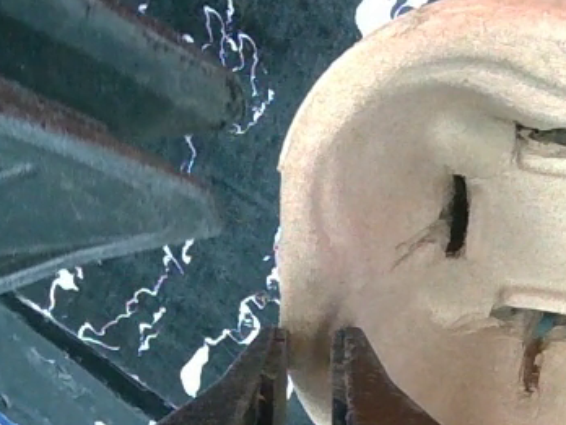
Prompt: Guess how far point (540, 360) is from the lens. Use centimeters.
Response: It's 16.6 cm away.

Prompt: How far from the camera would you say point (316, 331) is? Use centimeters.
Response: 14.3 cm, roughly.

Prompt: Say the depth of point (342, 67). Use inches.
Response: 4.9 in from the camera.

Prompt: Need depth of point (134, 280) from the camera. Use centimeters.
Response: About 27.2 cm.

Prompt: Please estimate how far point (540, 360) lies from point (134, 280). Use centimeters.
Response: Just about 15.9 cm.

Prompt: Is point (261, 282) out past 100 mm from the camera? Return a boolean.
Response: True

